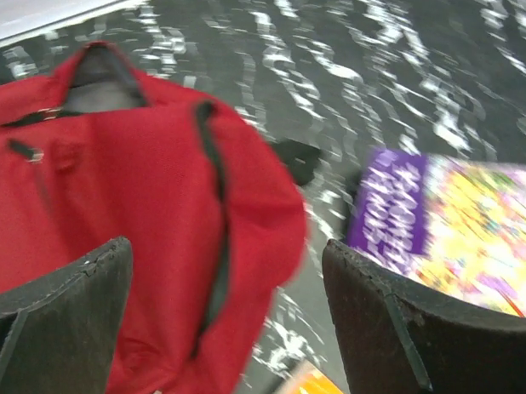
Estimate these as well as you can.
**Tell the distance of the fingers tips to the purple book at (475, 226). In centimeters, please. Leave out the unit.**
23.6

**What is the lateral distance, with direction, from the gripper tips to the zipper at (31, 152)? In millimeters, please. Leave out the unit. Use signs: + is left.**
184

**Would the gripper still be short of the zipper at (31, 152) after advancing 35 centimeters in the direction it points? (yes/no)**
No

